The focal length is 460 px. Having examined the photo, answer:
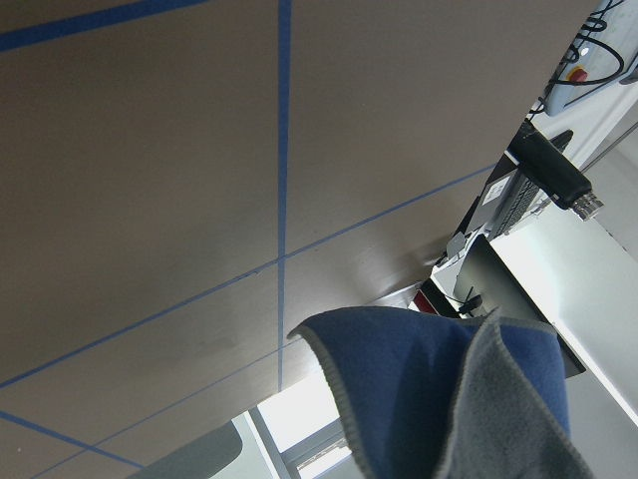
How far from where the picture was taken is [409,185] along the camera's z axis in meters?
0.663

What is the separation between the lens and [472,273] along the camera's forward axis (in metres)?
1.067

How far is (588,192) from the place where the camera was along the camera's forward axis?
895 millimetres

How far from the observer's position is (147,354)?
0.664 metres

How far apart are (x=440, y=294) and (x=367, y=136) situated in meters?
0.764

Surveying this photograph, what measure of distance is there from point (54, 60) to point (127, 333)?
0.393 metres

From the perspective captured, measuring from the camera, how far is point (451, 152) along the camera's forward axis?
646mm

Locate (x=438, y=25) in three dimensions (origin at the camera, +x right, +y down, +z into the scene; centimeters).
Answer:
(10.8, -19.7, 42.1)

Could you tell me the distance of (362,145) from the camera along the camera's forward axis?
51.6cm

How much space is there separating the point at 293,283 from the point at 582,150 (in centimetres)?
101.9

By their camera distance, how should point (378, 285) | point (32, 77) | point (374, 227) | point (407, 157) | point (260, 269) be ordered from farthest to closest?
point (378, 285) > point (374, 227) > point (260, 269) > point (407, 157) > point (32, 77)

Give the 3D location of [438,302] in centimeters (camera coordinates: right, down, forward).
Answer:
(30.1, 15.4, 118.0)

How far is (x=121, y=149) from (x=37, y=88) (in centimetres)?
7.6

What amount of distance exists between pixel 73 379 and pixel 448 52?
0.601 m

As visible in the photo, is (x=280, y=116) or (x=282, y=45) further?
(x=280, y=116)

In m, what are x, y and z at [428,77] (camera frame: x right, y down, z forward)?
(0.111, -0.169, 0.476)

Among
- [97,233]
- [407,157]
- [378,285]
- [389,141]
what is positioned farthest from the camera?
[378,285]

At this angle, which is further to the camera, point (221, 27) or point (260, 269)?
point (260, 269)

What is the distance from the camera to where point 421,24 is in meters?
0.408

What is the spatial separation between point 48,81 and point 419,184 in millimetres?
505

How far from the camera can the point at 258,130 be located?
16.14 inches

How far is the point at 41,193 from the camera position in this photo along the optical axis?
1.123 feet
